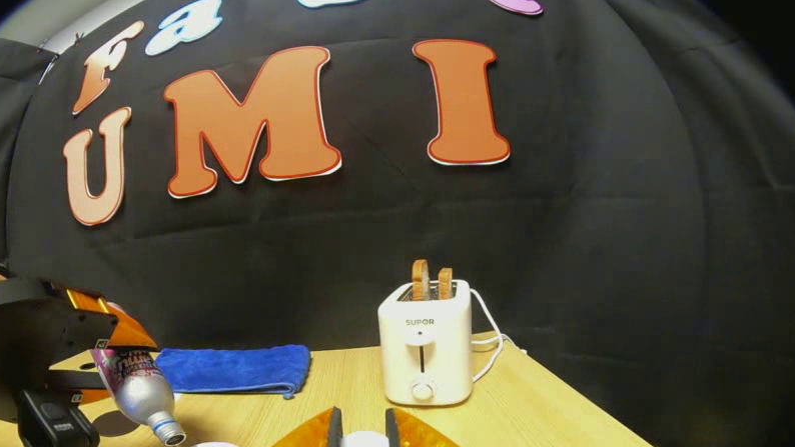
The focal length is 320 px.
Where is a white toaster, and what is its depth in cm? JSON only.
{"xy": [425, 326], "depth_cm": 36.9}
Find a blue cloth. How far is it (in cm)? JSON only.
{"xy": [269, 369], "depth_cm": 52.8}
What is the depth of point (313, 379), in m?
0.526
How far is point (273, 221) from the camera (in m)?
0.571
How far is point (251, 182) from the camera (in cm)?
55.3
